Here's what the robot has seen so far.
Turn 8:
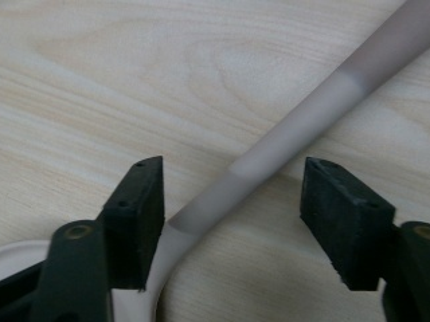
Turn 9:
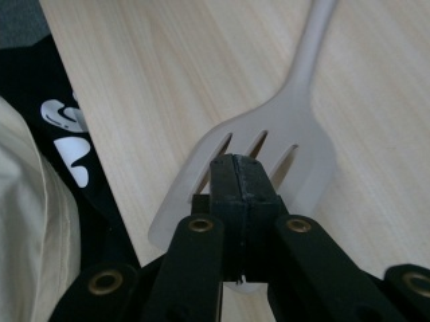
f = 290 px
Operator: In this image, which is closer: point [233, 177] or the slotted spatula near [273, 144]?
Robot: point [233, 177]
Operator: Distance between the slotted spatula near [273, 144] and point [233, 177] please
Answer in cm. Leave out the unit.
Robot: 9.1
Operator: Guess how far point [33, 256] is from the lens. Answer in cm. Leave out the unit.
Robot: 18.1
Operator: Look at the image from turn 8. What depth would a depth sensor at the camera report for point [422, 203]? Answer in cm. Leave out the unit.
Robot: 11.1
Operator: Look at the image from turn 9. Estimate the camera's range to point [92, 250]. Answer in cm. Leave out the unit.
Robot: 20.2
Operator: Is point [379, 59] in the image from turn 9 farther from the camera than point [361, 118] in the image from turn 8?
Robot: yes
